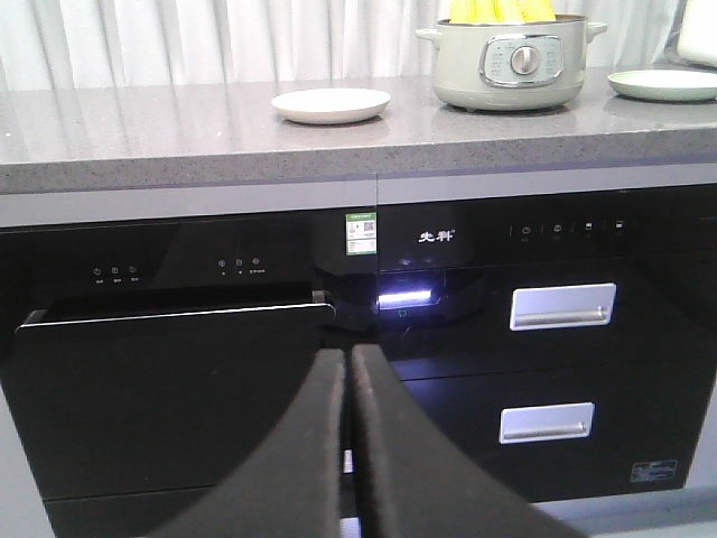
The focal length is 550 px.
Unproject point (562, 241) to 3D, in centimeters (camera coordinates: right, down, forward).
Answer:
(32.5, -0.8, 83.0)

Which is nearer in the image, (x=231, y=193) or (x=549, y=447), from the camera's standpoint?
(x=231, y=193)

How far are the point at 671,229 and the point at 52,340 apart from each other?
93.3 centimetres

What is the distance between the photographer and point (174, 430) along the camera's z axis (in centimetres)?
90.8

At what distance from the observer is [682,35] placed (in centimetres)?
125.9

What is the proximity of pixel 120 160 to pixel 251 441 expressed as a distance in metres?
0.51

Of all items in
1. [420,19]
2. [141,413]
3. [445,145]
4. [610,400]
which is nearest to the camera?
[445,145]

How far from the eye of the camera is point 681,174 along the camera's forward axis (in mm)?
797

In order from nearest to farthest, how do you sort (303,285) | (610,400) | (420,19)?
(303,285) < (610,400) < (420,19)

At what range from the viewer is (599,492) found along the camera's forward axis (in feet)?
3.49

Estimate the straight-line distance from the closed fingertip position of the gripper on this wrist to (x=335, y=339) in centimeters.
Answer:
75.7

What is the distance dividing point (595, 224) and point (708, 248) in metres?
0.19

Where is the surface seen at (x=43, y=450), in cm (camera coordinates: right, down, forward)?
(-48.7, 32.7, 89.7)

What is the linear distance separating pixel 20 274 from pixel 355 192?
1.572ft

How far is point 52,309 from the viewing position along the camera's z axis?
0.80 meters

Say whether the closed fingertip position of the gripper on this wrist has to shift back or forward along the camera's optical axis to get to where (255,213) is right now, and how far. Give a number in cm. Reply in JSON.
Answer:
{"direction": "forward", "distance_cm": 65.1}

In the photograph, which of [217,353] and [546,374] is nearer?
[217,353]

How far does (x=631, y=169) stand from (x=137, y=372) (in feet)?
2.58

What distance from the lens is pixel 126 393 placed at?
86.8 cm

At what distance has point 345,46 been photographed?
4.198 feet

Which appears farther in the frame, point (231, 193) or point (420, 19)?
point (420, 19)

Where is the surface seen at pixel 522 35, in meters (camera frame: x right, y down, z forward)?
(0.256, -0.306, 0.804)

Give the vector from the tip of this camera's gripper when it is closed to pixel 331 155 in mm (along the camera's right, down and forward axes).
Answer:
(-20, -153, 619)

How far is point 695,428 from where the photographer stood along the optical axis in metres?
1.01

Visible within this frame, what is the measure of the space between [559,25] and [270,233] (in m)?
0.52

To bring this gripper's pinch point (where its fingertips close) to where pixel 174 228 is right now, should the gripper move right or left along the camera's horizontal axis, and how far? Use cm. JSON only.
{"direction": "left", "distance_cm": 23.8}

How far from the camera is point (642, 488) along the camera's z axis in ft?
3.51
